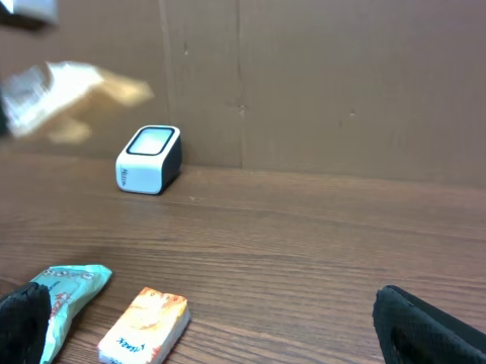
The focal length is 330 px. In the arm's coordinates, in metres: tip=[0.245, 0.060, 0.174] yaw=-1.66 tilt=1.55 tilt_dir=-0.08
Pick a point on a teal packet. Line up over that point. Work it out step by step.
Teal packet: pixel (74, 282)
Spot straight below the gripper: below the image
Offset right in the image ≈ -0.160 m
Offset up in the image ≈ 0.188 m
Image right, in the arm's axes = (cos(yaw), sin(yaw)) = (cos(-1.66), sin(-1.66)) = (-0.089, -0.996)
Image up, in the arm's axes = (-sin(yaw), cos(yaw)) = (0.996, -0.089)
Move = offset right × image right + offset up × image up = -0.160 × (-0.089, -0.996) + 0.188 × (0.996, -0.089) = (0.201, 0.143) m
New position = tip + move = (0.245, 0.060) + (0.201, 0.143) = (0.446, 0.203) m
Distance to move = √(0.201² + 0.143²) = 0.247 m
Lined up before the move (within 0.02 m)? 0.247 ≥ 0.02, so no
